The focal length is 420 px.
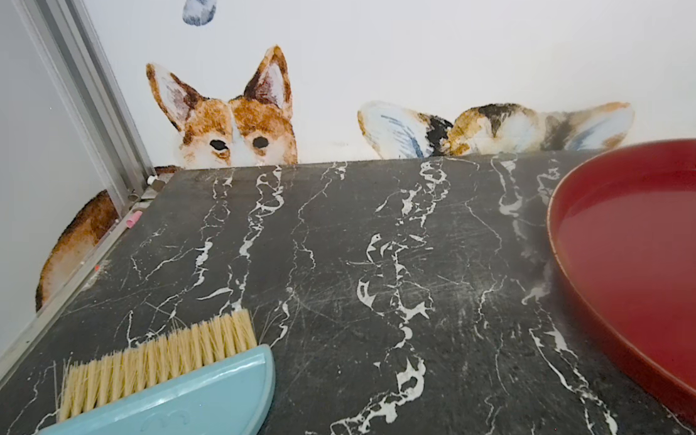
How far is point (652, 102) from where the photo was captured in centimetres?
42.3

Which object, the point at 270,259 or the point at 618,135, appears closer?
the point at 270,259

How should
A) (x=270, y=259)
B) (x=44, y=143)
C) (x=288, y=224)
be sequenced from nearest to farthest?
(x=270, y=259) → (x=288, y=224) → (x=44, y=143)

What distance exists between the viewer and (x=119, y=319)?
11.96 inches

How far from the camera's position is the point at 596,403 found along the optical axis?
0.20 metres

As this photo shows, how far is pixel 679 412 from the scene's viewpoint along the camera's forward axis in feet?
0.60

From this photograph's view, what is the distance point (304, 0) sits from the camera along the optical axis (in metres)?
0.43

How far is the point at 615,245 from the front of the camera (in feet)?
0.94

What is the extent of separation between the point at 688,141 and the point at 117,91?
56.1 centimetres

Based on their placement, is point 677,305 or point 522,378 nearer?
point 522,378

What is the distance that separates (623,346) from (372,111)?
34.1cm

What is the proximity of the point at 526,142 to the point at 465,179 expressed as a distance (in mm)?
117

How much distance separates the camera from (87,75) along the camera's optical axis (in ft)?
1.51

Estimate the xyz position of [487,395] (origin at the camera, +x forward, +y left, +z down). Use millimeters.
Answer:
(211, -75, 90)

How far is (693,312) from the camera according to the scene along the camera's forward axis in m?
0.23

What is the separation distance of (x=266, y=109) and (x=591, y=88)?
34.4 centimetres

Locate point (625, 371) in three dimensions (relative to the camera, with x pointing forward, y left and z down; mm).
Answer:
(205, -151, 78)

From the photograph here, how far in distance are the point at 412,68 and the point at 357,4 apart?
0.245 feet

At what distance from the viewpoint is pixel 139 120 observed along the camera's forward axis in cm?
51.1

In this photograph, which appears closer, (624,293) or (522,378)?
(522,378)

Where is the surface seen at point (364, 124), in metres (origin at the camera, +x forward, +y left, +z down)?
(0.479, -0.022, -0.093)

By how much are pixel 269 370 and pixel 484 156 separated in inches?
11.90

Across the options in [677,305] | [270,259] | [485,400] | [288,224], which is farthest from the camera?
[288,224]
